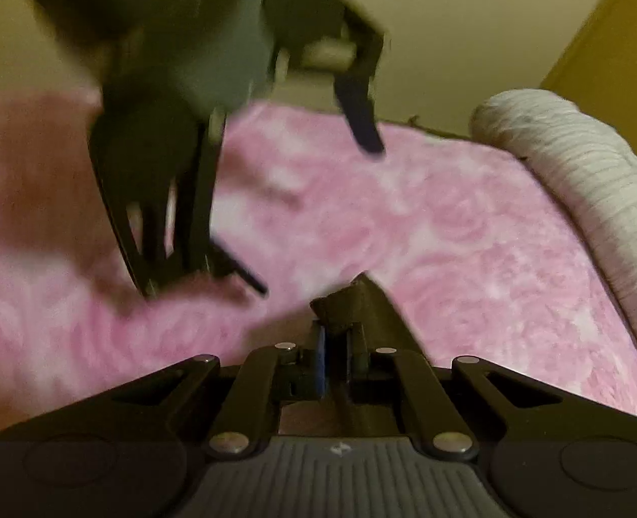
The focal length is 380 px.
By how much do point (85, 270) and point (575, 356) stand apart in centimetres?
40.7

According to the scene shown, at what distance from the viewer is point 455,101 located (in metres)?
1.410

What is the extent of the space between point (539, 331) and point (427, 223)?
14.7 cm

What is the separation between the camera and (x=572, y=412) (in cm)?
5.7

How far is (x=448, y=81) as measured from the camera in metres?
1.312

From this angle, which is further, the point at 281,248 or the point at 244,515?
the point at 281,248

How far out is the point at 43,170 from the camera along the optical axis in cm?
20.3

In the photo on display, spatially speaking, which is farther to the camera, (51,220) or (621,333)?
(621,333)

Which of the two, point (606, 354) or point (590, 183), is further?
point (590, 183)

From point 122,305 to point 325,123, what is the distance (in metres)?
0.257

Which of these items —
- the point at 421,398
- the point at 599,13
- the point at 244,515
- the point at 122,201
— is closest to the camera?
the point at 244,515

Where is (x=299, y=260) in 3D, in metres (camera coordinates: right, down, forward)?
(-0.012, 0.001, 0.239)

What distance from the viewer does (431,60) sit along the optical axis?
120.4 cm

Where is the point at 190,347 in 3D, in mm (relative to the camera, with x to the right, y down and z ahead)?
(-64, 43, 176)

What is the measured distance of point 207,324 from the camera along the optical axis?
0.615 ft

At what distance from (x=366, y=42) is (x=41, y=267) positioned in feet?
0.684

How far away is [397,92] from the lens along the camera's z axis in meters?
1.293

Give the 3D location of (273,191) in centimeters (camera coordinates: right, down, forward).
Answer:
(-3.2, -4.8, 26.7)

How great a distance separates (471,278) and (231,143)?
0.744ft

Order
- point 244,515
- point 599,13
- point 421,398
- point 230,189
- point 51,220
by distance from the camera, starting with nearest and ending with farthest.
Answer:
1. point 244,515
2. point 421,398
3. point 51,220
4. point 230,189
5. point 599,13

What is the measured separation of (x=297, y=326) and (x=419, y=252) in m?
0.131

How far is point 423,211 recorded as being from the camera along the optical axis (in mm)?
328

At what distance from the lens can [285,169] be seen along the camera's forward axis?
11.30 inches
